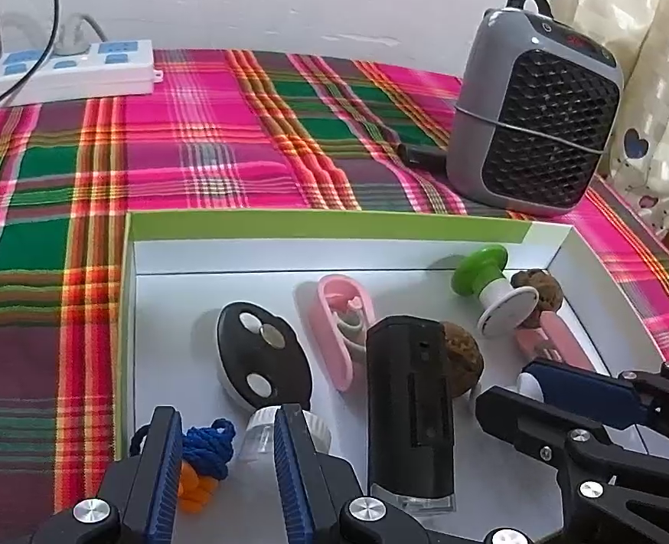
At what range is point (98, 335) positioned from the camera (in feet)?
0.539

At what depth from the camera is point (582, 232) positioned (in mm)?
334

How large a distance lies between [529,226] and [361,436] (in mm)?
149

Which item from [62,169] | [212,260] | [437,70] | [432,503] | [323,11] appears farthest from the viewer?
[437,70]

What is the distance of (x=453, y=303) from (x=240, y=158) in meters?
0.151

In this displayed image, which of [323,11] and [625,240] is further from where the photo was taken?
[323,11]

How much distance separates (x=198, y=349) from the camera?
171 millimetres

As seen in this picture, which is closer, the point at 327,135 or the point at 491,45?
the point at 491,45

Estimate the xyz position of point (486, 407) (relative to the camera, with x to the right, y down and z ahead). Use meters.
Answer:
(0.059, 0.049, 0.168)

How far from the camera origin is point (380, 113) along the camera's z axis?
15.41 inches

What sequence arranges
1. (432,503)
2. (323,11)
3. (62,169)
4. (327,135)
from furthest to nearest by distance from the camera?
1. (323,11)
2. (327,135)
3. (62,169)
4. (432,503)

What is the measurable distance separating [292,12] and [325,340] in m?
0.459

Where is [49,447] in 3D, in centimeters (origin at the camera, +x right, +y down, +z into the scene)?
(-9.2, 5.9, 12.7)

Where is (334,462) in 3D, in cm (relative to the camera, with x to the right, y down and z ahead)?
(0.1, 4.0, 9.4)

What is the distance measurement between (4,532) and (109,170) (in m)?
0.202

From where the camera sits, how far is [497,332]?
212 millimetres

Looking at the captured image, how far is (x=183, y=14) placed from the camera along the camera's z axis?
450 mm

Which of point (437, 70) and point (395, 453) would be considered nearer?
point (395, 453)

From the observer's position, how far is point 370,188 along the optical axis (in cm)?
28.4

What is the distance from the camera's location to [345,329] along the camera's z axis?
178 millimetres

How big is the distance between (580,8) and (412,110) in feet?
1.328

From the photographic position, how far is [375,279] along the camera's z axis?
0.226 metres

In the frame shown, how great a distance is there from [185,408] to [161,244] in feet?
0.227
